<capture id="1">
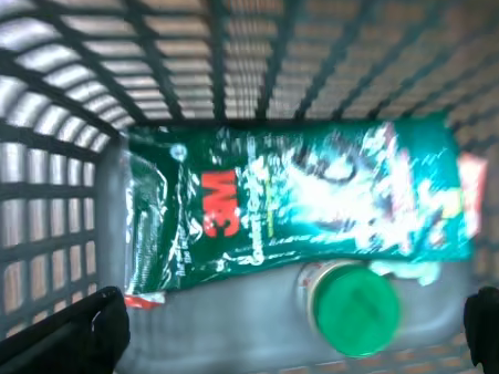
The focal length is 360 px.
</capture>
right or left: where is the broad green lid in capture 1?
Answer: Right.
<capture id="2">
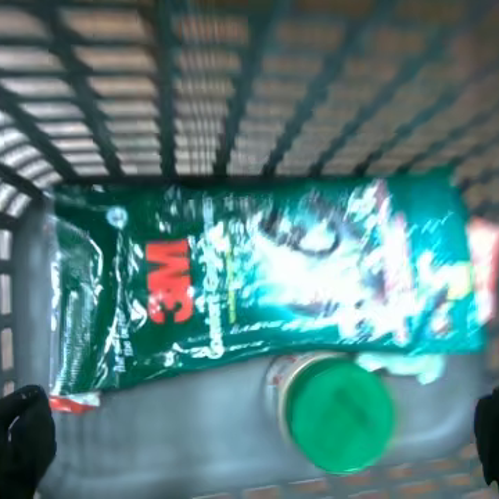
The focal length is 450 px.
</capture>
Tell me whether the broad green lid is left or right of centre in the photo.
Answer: Right.
